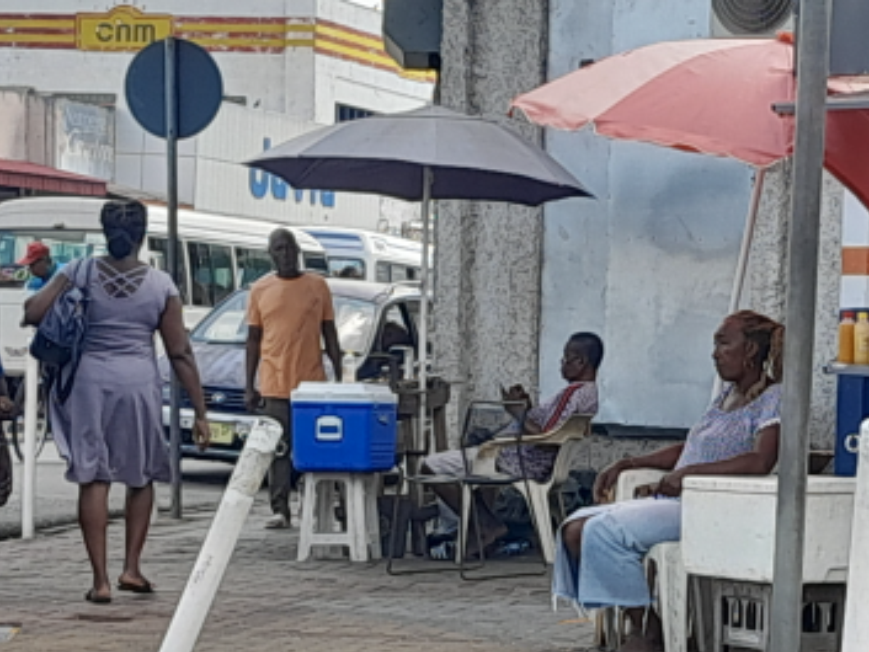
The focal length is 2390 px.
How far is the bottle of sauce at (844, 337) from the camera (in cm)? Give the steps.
Edges: (847, 310), (845, 364)
True size ≈ 19.3 cm
Apparent size = √((847 − 845)² + (364 − 310)²) = 54 px
Distance from the camera = focal length × true size / apparent size = 2390 × 19.3 / 54 = 854.2 cm
